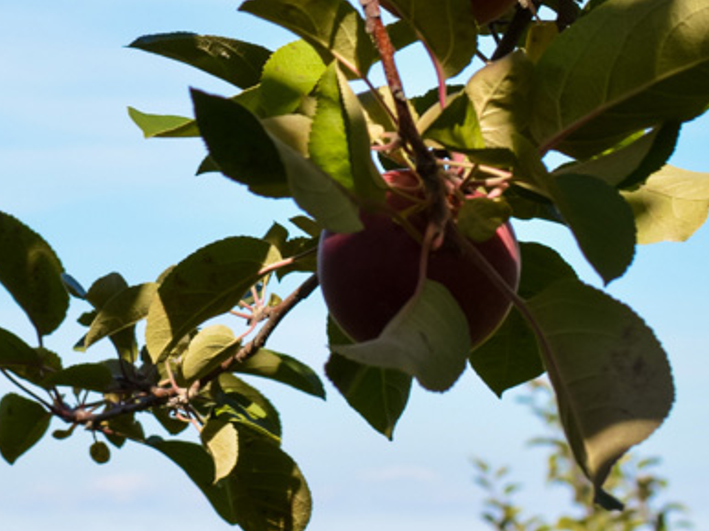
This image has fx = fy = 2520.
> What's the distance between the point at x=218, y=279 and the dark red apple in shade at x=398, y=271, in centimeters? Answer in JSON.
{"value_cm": 15.2}
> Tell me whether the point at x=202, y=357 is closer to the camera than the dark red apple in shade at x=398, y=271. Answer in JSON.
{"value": false}
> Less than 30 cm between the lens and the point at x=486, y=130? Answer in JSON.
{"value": false}
